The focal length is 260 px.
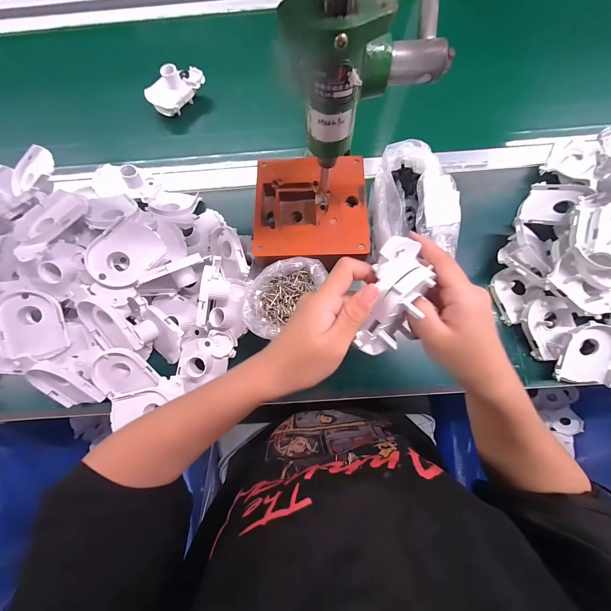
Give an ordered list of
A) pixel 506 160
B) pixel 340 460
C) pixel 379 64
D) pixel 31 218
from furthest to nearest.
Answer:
pixel 506 160 → pixel 31 218 → pixel 340 460 → pixel 379 64

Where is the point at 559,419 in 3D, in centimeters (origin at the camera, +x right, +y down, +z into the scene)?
(68.8, 30.8, 70.7)

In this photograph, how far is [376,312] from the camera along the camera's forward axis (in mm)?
207

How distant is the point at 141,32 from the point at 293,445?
4.575ft

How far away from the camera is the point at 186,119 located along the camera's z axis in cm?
50.3

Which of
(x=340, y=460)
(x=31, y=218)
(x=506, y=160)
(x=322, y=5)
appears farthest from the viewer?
(x=506, y=160)

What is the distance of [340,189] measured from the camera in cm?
35.3

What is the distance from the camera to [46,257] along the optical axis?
311 millimetres

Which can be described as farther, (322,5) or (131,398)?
(131,398)

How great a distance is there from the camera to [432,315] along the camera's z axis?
0.671 ft

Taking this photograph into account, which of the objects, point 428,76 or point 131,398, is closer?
point 428,76

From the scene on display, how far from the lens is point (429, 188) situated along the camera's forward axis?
39.5cm

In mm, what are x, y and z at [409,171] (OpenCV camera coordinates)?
(171, -221, 430)

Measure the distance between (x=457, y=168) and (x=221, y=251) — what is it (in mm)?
412

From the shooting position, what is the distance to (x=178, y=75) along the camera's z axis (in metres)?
0.45

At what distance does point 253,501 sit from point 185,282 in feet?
0.87

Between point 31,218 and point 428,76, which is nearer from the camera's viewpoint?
point 428,76

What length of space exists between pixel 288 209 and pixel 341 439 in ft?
1.08

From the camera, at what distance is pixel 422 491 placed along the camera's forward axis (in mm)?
202

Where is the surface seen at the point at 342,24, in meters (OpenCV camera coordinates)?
(0.023, -0.172, 0.159)

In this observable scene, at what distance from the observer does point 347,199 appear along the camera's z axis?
360 millimetres

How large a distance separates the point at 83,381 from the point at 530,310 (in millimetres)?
589

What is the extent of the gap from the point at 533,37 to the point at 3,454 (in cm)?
161.7
